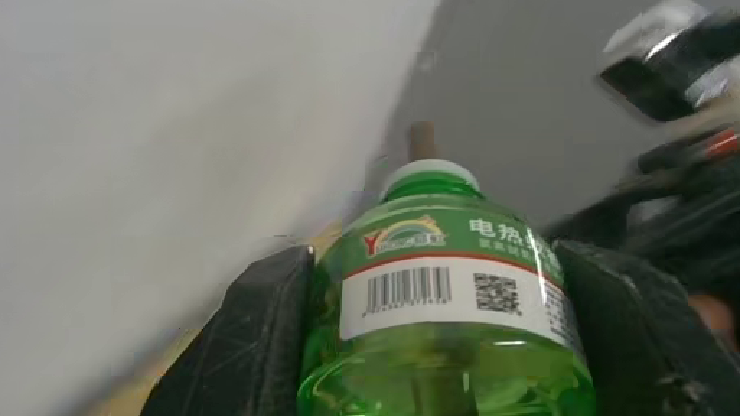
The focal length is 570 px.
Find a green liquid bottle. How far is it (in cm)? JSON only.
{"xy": [443, 330], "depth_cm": 7.1}
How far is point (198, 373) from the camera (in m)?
0.06
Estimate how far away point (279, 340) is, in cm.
7.0
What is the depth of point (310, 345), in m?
0.08
